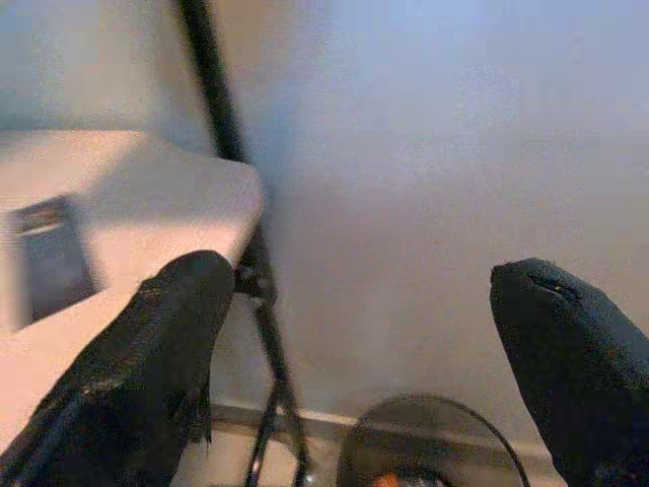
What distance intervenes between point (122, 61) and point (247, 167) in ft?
0.520

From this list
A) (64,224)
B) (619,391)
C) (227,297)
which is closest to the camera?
(619,391)

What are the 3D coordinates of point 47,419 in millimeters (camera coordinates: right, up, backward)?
(-38, -24, -55)

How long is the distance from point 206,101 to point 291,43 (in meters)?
0.084

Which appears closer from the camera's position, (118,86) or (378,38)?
(378,38)

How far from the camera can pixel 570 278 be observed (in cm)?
8.2

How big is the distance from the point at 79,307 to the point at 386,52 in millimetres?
283

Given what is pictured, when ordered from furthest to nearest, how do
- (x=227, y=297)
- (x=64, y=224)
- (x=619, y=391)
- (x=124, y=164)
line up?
1. (x=124, y=164)
2. (x=64, y=224)
3. (x=227, y=297)
4. (x=619, y=391)

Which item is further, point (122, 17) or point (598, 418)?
point (122, 17)

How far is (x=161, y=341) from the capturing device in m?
0.066

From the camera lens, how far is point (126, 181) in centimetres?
33.7

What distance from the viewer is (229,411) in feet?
2.762

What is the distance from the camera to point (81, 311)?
23.0 centimetres

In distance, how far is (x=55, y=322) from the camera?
0.225 metres

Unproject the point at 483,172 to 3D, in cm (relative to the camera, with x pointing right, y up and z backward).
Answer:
(14.7, 6.6, -39.1)

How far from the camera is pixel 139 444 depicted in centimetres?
6.4

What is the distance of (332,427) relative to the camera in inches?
32.04

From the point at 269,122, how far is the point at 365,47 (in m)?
0.111

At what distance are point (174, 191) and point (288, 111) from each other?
0.127 meters

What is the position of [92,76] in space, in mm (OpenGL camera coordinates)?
(-221, 156, -386)

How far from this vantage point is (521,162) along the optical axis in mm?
376

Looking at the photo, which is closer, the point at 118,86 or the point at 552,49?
the point at 552,49

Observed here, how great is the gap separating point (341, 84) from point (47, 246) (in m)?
0.255
